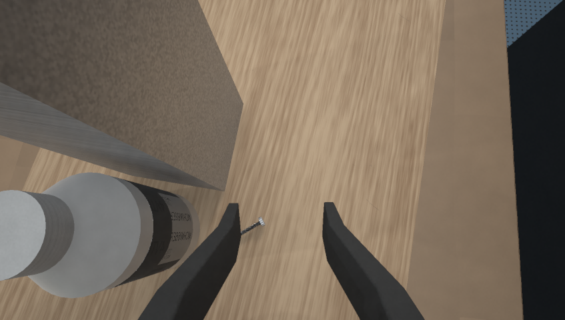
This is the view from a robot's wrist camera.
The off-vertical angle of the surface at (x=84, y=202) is 32 deg.
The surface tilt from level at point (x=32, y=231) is 0 deg.
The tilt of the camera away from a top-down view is 13 deg.
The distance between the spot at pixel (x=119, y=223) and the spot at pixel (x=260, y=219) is 4 inches.
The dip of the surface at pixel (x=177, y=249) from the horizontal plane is 90 deg.
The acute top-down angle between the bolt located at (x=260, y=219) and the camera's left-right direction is 30 deg.
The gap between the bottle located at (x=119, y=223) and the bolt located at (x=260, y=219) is 1 inch.
